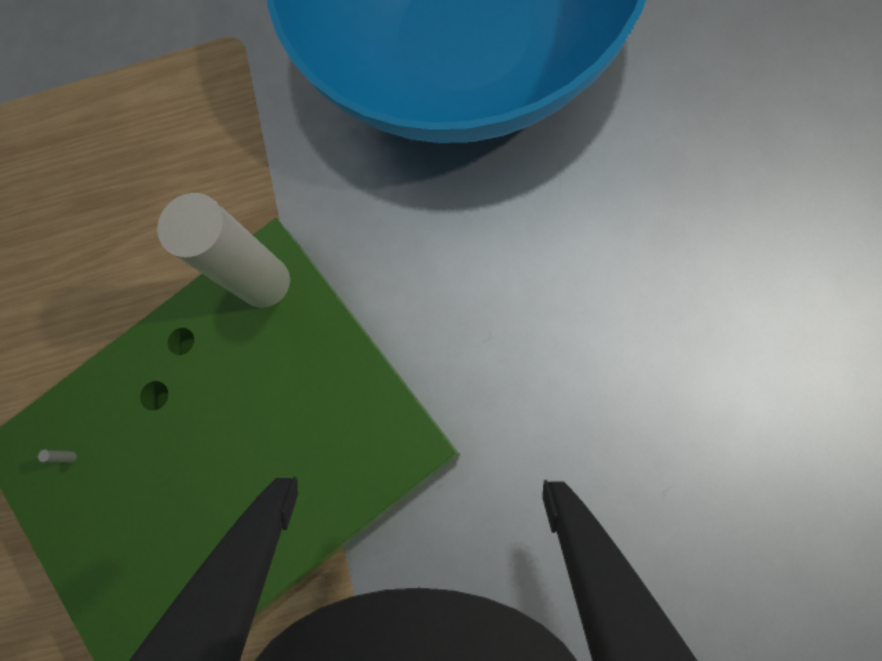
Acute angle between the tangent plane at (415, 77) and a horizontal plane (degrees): 5°
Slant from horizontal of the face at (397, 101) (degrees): 33°
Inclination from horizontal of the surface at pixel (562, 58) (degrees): 34°
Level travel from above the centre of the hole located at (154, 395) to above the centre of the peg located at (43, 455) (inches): 1.7 inches
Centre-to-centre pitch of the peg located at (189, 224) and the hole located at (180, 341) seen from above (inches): 1.7 inches
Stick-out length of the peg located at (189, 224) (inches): 2.5 inches
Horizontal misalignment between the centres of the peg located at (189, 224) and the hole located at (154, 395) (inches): 2.6 inches
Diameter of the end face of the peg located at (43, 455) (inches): 0.2 inches
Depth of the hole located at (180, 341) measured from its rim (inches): 0.4 inches
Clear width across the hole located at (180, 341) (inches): 0.5 inches
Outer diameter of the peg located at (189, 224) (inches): 0.9 inches
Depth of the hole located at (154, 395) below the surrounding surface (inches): 0.5 inches
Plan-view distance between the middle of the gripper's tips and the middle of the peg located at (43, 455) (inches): 6.2 inches
